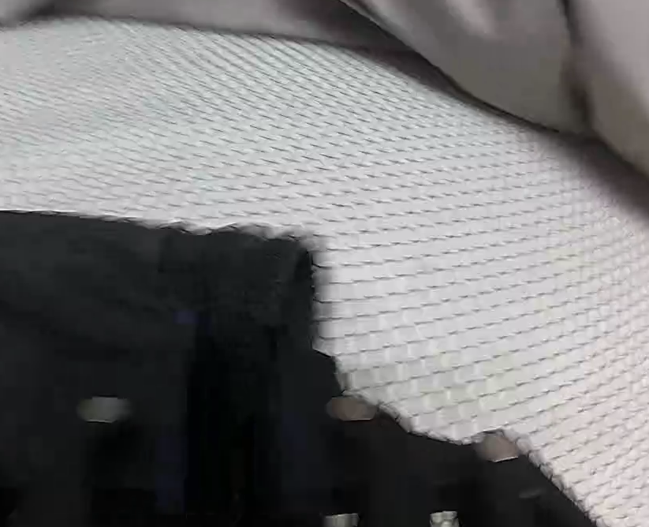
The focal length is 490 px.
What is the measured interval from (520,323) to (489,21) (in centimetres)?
15.5

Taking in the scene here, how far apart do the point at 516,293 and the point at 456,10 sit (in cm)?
14.9

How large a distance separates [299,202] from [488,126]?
135 mm

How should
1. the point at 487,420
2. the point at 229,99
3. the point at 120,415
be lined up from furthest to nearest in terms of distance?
the point at 229,99 > the point at 487,420 > the point at 120,415

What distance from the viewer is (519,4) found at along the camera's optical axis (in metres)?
0.215

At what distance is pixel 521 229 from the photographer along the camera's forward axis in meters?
0.244

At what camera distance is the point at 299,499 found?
0.244 ft

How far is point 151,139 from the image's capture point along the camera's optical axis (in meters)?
0.227

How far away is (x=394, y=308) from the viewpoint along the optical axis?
211 millimetres

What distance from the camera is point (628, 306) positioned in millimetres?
234

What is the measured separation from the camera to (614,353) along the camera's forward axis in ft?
0.720

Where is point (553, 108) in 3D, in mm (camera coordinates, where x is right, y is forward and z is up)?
(144, 260, 86)

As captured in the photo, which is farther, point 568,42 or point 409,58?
point 409,58

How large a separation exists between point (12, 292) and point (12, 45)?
187 mm

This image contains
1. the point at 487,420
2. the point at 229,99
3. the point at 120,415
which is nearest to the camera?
the point at 120,415

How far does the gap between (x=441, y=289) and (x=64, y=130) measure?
0.679 feet

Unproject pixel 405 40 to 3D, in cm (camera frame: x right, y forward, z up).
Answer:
(5.1, 25.2, 12.4)

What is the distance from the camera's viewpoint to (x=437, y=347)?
20.6 centimetres

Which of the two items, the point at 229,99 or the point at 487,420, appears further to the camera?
the point at 229,99

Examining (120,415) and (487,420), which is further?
(487,420)

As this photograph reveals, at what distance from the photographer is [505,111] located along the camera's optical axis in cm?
28.5

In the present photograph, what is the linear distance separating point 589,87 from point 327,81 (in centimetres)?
15.7

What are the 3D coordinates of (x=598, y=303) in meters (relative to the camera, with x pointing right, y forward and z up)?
(0.150, 0.232, -0.026)
